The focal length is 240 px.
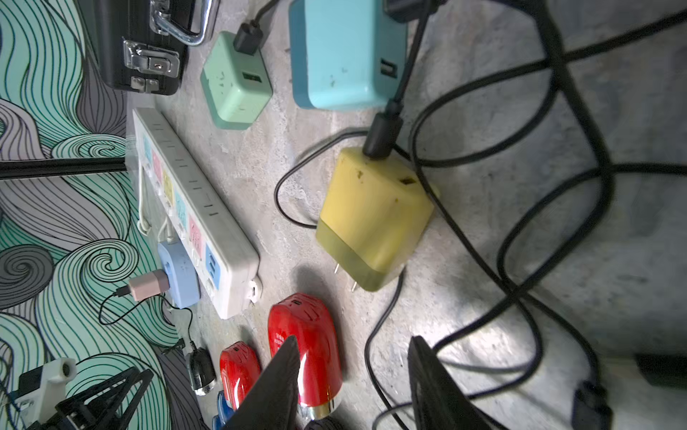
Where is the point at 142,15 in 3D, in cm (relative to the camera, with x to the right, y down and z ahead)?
(-17.2, -15.3, 20.1)

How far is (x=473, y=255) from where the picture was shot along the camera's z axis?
0.095 meters

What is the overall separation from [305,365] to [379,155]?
0.126m

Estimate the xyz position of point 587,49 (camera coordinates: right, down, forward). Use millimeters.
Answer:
(66, -42, 66)

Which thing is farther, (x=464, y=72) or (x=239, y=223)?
(x=239, y=223)

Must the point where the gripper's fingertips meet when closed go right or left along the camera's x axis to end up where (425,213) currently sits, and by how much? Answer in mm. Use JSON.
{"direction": "right", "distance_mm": 29}

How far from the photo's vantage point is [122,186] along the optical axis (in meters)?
0.720

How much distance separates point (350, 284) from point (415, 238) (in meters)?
0.066

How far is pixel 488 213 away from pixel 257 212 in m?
0.180

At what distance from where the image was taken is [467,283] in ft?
0.341

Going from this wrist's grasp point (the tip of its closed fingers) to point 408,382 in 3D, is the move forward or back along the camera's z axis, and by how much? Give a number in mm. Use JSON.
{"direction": "forward", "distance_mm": 39}

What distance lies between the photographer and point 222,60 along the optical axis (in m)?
0.153

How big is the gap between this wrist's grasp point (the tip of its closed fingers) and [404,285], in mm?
44

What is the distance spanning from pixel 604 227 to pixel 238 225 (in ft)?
0.827

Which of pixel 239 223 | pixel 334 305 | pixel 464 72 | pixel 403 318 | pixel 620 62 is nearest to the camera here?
pixel 620 62

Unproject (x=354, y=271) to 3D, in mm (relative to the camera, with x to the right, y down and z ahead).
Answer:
(2, 23, 103)

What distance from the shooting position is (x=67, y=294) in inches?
23.09

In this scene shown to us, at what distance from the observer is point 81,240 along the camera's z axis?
24.85 inches

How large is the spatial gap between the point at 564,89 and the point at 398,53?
0.176ft

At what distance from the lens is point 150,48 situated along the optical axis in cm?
22.3

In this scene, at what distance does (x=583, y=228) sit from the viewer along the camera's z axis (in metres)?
0.075

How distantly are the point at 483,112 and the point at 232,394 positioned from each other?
333 millimetres

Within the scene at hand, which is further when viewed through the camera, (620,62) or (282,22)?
(282,22)

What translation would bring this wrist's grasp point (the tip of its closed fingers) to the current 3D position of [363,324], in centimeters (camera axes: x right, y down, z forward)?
(0.8, 1.4, 5.5)

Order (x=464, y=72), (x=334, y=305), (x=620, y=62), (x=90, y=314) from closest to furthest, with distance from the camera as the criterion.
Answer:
(x=620, y=62)
(x=464, y=72)
(x=334, y=305)
(x=90, y=314)

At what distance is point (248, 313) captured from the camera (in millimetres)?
271

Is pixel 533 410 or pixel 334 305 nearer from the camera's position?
pixel 533 410
